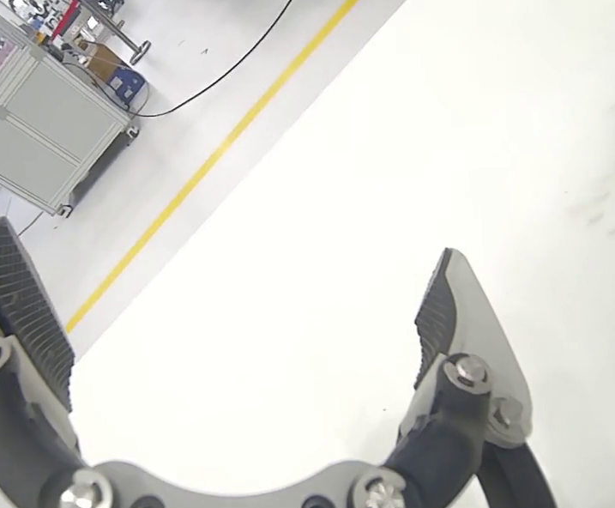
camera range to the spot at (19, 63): 233.3 centimetres
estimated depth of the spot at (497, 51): 31.9 centimetres
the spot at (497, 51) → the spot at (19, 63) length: 304.9 centimetres
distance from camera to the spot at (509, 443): 8.8 centimetres
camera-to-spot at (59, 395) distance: 8.7 centimetres
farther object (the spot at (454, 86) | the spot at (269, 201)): the spot at (269, 201)
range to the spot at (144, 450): 34.0 centimetres
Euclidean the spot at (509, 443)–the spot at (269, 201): 33.3 centimetres
